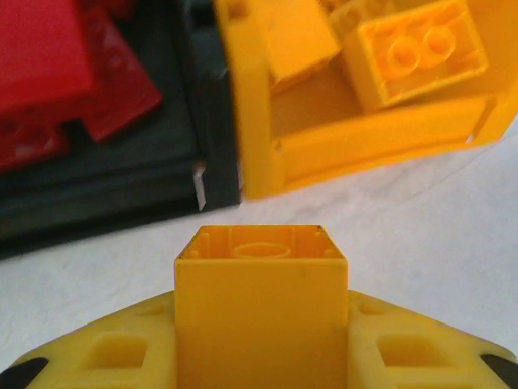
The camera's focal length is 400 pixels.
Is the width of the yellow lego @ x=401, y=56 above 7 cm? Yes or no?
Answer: no
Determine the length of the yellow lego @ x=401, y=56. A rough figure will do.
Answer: about 5 cm
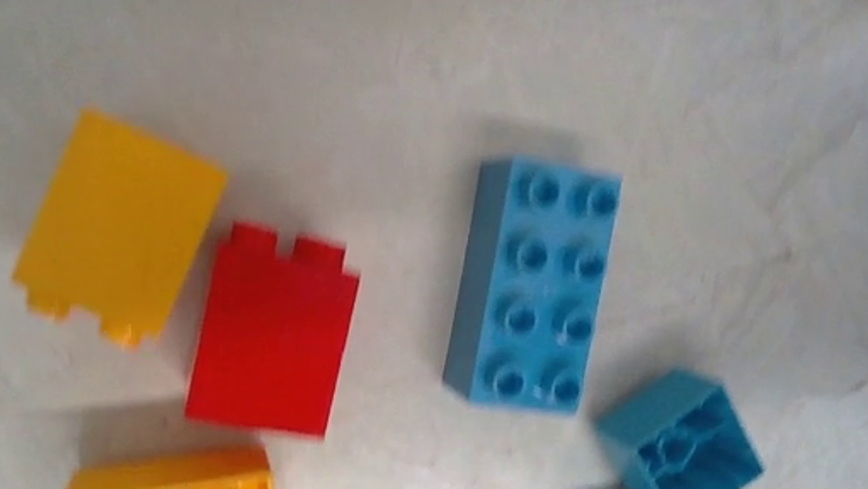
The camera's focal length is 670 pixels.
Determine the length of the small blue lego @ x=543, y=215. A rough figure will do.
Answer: about 6 cm
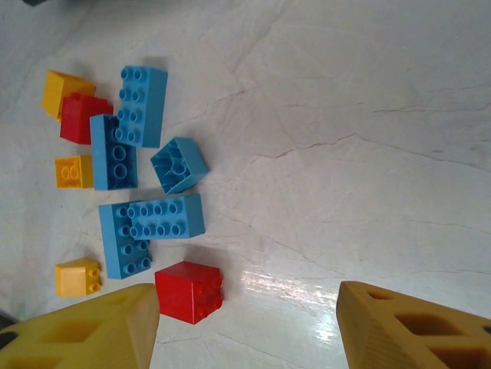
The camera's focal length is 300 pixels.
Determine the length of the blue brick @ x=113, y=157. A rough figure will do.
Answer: about 6 cm
